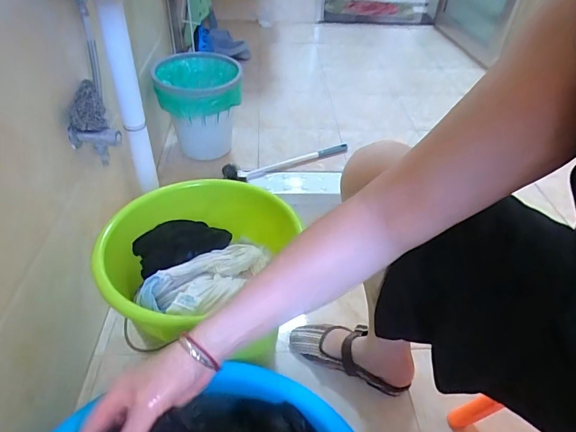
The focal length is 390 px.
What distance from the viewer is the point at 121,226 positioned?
0.674m

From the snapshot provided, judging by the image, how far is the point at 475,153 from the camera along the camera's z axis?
29.2 cm

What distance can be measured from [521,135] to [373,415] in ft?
1.977

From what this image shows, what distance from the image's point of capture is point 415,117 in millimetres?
1571

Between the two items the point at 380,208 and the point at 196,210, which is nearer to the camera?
the point at 380,208

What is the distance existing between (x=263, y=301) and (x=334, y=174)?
3.111ft

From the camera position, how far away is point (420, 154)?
0.331 m

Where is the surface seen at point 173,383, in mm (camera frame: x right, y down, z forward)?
(-103, 151, 354)

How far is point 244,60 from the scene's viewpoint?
5.759ft

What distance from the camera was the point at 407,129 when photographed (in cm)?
151.5

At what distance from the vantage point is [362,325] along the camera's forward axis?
2.618 ft

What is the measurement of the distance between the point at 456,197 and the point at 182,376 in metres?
0.288

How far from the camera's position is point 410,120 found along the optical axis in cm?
155.5

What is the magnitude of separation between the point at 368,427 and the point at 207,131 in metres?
0.899

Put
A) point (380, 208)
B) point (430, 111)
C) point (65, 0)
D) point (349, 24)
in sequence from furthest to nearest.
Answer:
point (349, 24), point (430, 111), point (65, 0), point (380, 208)

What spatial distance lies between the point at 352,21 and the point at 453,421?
2346 millimetres

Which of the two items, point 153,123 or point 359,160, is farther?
point 153,123

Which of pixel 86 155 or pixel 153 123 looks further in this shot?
pixel 153 123

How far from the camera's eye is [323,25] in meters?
2.326

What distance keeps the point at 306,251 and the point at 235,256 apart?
0.271 meters

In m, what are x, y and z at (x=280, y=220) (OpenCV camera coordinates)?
(-0.014, 0.009, 0.771)

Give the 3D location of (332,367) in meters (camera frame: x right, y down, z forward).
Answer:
(0.088, 0.299, 0.773)

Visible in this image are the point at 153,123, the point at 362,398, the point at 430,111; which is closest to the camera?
the point at 362,398
